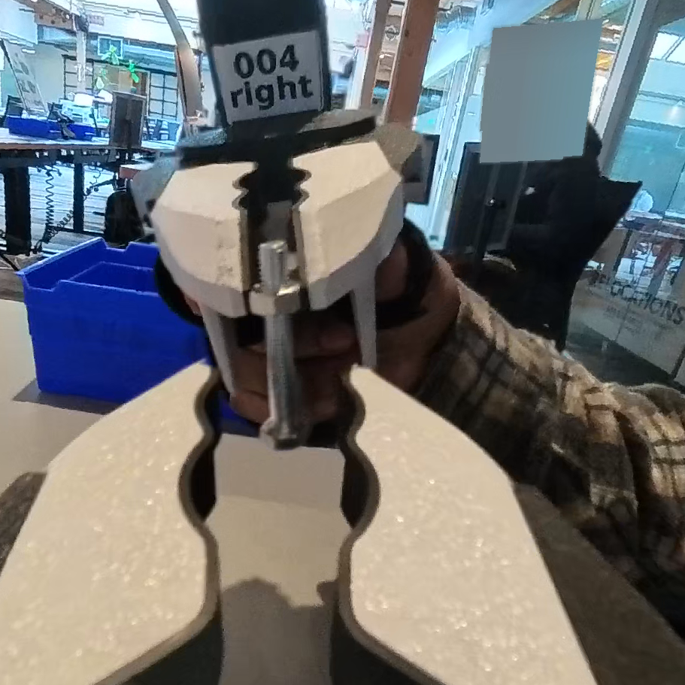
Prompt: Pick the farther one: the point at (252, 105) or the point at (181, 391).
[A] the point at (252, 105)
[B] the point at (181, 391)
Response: [A] the point at (252, 105)

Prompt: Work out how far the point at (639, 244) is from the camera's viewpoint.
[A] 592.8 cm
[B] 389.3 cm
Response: [B] 389.3 cm

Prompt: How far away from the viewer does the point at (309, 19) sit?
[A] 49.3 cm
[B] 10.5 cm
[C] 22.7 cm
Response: [C] 22.7 cm

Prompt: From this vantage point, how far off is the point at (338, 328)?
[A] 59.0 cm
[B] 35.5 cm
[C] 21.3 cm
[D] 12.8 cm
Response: [C] 21.3 cm

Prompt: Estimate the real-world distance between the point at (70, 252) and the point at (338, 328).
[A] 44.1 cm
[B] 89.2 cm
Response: [A] 44.1 cm

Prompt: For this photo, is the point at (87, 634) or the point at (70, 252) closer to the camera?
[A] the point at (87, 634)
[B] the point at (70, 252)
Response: [A] the point at (87, 634)

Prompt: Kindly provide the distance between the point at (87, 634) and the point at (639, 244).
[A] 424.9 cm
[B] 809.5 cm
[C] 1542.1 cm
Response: [A] 424.9 cm

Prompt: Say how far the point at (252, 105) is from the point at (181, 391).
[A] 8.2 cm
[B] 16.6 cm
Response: [B] 16.6 cm

